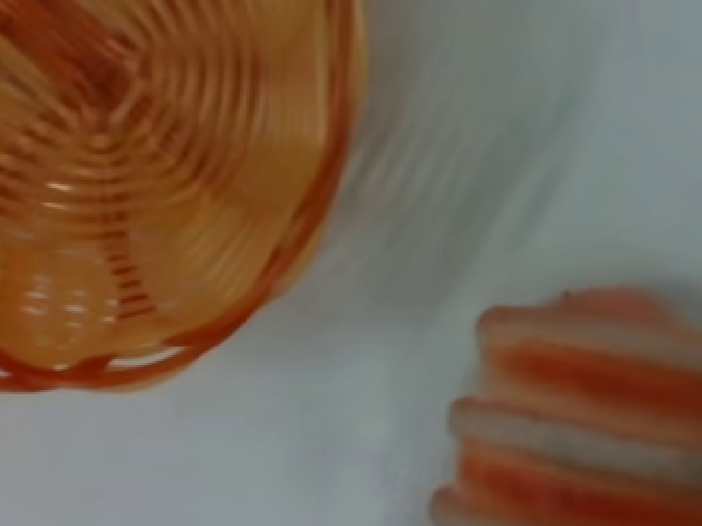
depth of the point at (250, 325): 23 centimetres
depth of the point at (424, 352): 23 centimetres
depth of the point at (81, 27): 22 centimetres
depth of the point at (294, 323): 23 centimetres
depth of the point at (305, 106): 20 centimetres
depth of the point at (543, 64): 23 centimetres
